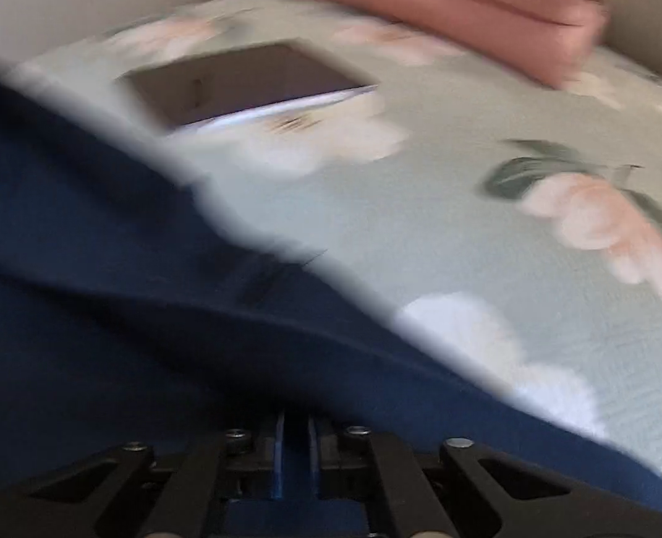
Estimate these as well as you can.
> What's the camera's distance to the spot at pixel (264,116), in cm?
40.9 cm.
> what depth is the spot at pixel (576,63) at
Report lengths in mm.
621 mm.
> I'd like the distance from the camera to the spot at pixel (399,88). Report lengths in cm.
49.7 cm.
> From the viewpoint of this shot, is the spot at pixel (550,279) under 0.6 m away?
Yes.
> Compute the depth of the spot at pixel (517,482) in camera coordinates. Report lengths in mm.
74 mm.
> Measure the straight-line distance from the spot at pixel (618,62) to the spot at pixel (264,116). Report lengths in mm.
966 mm.
